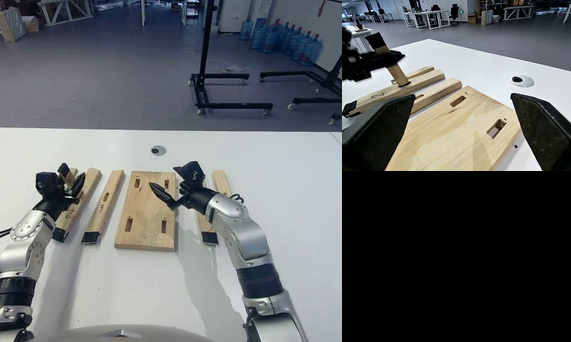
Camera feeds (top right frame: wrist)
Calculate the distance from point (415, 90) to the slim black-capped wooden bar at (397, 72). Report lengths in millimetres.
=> I get 62 mm.
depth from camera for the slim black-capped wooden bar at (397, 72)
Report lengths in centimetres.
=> It's about 26.7 cm away.
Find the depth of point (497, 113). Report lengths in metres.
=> 0.185 m.
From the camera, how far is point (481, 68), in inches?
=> The camera is 14.6 in from point (481, 68).
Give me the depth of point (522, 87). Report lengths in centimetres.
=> 27.4 cm.
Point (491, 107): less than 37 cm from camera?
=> yes
